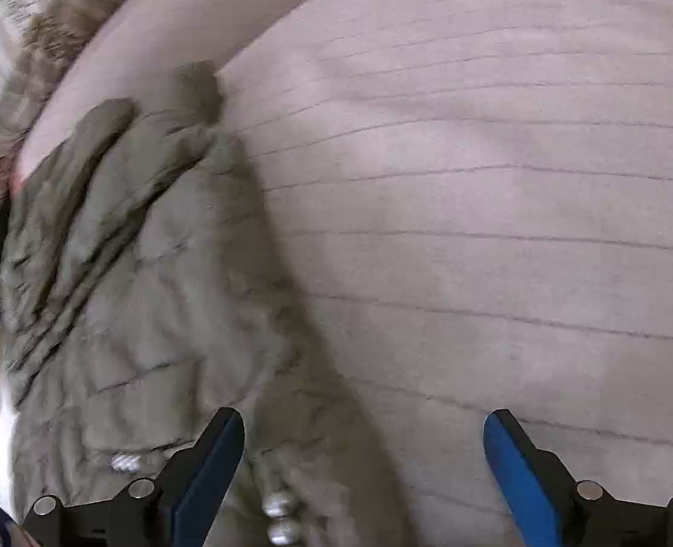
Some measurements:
Prompt: Quick one: depth of the point at 364,408, in millimeters? Roughly is fine. Tell me briefly.
Response: 142 mm, roughly.

Prompt: The point at 203,319 or the point at 628,452: which one is nearer the camera? Tell me briefly.
Response: That would be the point at 628,452.

Prompt: How far off is the point at 635,325 from whoever took this picture, in millimeters? Roughly is fine. Tell me briefly.
Response: The camera is 96 mm from the point at 635,325.

Prompt: How far away from the viewer does the point at 350,13 sit, in millimeters? Roughly is fine. Tell me briefly.
Response: Close to 310 mm.

Prompt: Is the point at 162,521 more in the foreground than the point at 621,191? Return a boolean.
Response: true

